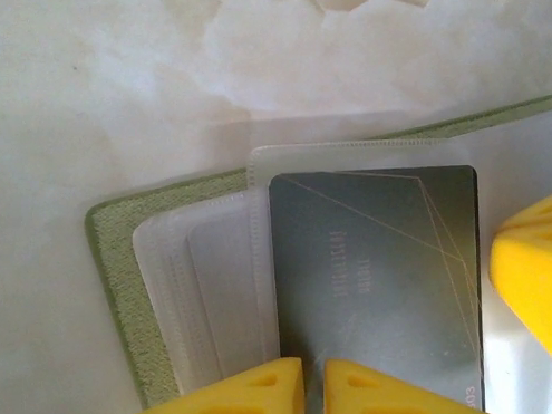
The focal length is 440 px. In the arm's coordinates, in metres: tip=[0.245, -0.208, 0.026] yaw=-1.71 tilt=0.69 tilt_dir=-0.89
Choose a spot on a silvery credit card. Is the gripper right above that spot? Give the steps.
Silvery credit card: pixel (377, 273)
Going straight down, the gripper lands at: (304, 375)
Offset right in the picture: about 0.017 m
Offset up in the picture: about 0.022 m
Picture right, in the arm's axes = (cos(yaw), sin(yaw)) = (cos(-1.71), sin(-1.71)) = (-0.139, -0.990)
Picture up, in the arm's axes = (-sin(yaw), cos(yaw)) = (0.990, -0.139)
Move = offset right * picture right + offset up * picture up = 0.017 * (-0.139, -0.990) + 0.022 * (0.990, -0.139) = (0.019, -0.020) m
New position = tip + move = (0.245, -0.208) + (0.019, -0.020) = (0.264, -0.228) m
Distance to move = sqrt(0.019^2 + (-0.020)^2) = 0.028 m
Lined up (within 0.02 m)? 0.028 >= 0.02, so no
